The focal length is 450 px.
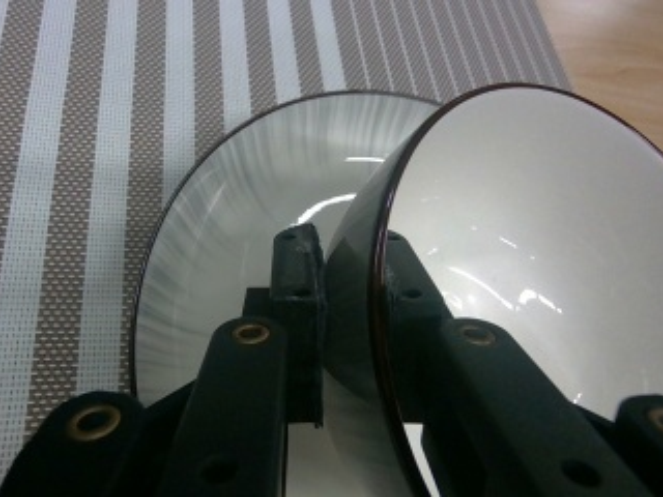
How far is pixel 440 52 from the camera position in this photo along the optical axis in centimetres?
24.3

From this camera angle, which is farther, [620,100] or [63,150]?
[620,100]

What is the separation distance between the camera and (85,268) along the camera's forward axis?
13.2cm

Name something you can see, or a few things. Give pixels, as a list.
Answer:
- plate [237, 208]
- bowl [562, 257]

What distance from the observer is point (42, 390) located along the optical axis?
0.12 metres

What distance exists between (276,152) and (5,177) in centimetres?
8.7

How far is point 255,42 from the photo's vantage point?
196 mm

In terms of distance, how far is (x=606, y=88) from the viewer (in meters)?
0.29

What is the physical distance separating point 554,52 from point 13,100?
0.954 ft

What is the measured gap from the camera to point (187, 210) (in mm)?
127

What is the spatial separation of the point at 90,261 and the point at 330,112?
3.73 inches

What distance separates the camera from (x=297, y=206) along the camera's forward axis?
6.46 inches

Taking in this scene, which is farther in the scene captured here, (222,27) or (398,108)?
(222,27)

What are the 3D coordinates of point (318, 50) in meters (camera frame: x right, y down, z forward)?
(-0.007, -0.092, 0.209)

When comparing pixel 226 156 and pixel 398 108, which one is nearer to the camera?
pixel 226 156

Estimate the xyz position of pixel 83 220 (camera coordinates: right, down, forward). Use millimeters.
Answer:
(-79, -9, 138)

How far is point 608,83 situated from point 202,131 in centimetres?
26.3

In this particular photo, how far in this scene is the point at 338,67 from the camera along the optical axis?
0.688 ft
